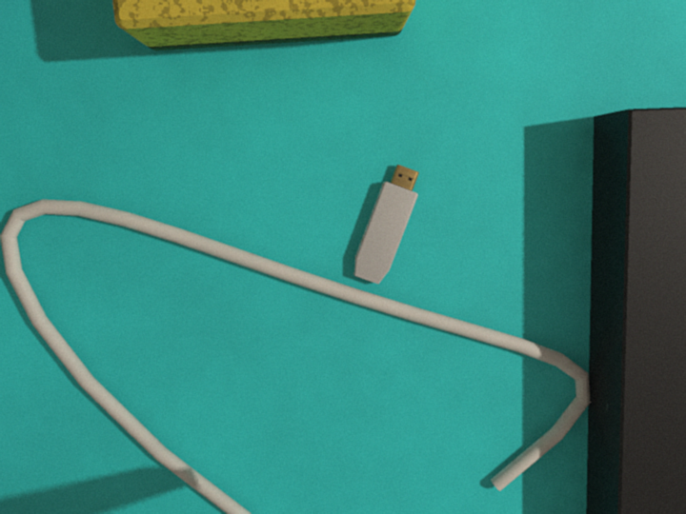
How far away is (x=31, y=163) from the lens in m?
0.211

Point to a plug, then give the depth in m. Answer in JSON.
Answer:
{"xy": [386, 226], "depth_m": 0.212}

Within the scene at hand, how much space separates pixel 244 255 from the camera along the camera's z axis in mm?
212

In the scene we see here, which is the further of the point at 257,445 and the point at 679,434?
the point at 257,445

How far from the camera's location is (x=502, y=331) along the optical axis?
0.223 meters

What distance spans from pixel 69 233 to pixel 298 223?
8.0 centimetres

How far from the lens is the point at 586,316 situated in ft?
0.733

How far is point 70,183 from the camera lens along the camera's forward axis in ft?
0.696

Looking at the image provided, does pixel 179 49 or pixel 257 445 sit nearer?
pixel 179 49

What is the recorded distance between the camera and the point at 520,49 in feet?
0.688

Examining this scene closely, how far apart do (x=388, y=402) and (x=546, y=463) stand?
65 mm

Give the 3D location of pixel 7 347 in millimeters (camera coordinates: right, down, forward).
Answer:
(-120, 33, 220)

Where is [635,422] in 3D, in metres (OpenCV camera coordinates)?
(0.096, 0.054, 0.201)

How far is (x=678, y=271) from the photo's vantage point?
19.4 cm

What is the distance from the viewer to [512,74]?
211 mm

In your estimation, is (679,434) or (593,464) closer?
(679,434)

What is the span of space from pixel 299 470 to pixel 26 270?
122 millimetres

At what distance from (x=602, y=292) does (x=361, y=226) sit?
86 mm
